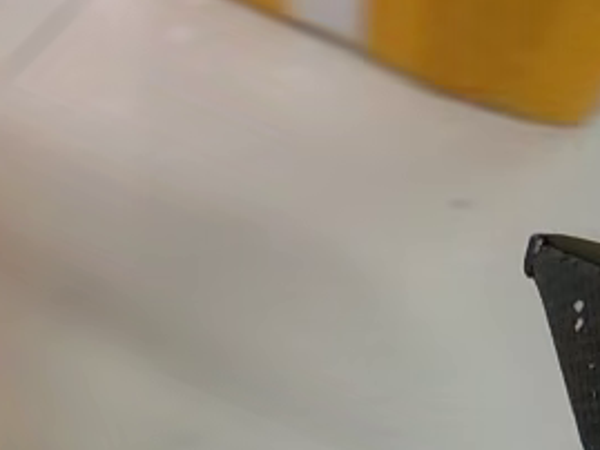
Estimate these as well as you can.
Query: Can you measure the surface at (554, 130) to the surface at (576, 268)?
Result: 16.7 centimetres.
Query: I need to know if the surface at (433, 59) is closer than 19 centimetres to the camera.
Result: No.
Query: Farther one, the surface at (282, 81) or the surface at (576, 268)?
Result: The surface at (282, 81).
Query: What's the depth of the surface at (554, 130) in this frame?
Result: 26.1 centimetres.
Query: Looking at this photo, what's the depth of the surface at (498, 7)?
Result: 22.7 centimetres.
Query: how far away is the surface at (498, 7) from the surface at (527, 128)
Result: 4.7 centimetres.
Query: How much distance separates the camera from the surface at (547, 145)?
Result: 25.9 centimetres.
